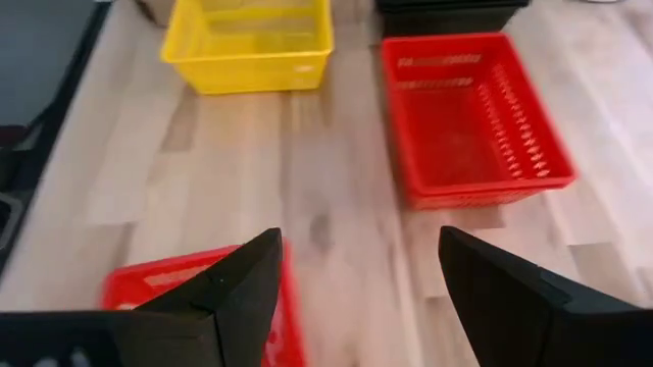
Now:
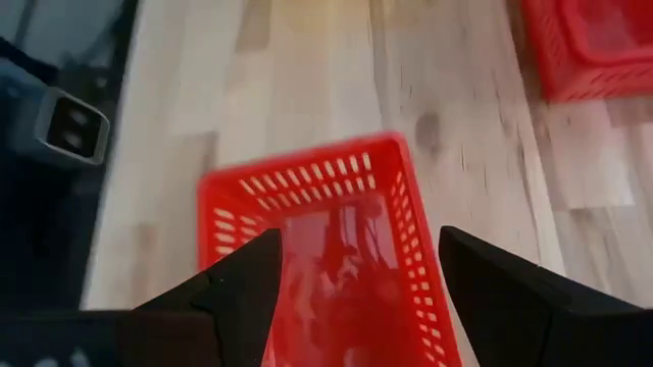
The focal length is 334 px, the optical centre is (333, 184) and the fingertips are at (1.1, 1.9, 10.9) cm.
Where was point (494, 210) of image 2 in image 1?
[368, 298]
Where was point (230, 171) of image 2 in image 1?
[139, 266]
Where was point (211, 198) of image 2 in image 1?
[116, 292]
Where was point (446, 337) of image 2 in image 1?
out of view
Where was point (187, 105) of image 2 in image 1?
[107, 196]
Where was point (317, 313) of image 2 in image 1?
out of view
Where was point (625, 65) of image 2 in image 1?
[445, 196]
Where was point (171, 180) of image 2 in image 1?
[80, 271]
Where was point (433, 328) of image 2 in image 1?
out of view
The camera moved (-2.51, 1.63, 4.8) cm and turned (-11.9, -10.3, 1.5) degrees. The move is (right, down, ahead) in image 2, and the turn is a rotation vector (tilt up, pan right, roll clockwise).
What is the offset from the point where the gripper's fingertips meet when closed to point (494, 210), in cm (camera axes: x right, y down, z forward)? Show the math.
Same point in image 1: (368, 298)
Lens distortion: small
With the camera's turn undone = (368, 298) rotated by (11.9, 10.3, -1.5) degrees = (430, 225)
Disparity in x = 430 − 494 = -64 px
Pixels from centre = 430 − 333 = 97 px
Depth = (focal length × move right − pixels from centre × move ahead) ÷ disparity = (334 × (-2.51) − 97 × 4.8) ÷ (-64) = (-838.34 − 465.6) ÷ (-64) = -1303.94 ÷ (-64) = 20.4 cm
Right of the camera = (x − centre x) × depth ÷ focal length = (494 − 333) × 20.4 ÷ 334 = 9.8 cm
Down from the camera = (y − centre y) × depth ÷ focal length = (210 − 184) × 20.4 ÷ 334 = 1.6 cm
From the fingertips = (right, down, depth) − fingertips = (9.8, 1.6, 20.4) − (1.1, 1.9, 10.9) = (8.7, -0.3, 9.5) cm
Between the fingers? no
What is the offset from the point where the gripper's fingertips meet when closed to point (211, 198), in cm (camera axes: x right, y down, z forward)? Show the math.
Same point in image 1: (116, 292)
Lens distortion: small, but the point shifts too little to triangulate reliably
Estimated depth ≈ 18.1 cm
Right of the camera = (x − centre x) × depth ÷ focal length = (211 − 333) × 18.1 ÷ 334 = -6.6 cm
Down from the camera = (y − centre y) × depth ÷ focal length = (198 − 184) × 18.1 ÷ 334 = 0.8 cm
From the fingertips = (right, down, depth) − fingertips = (-6.6, 0.8, 18.1) − (1.1, 1.9, 10.9) = (-7.7, -1.1, 7.2) cm
Between the fingers? no
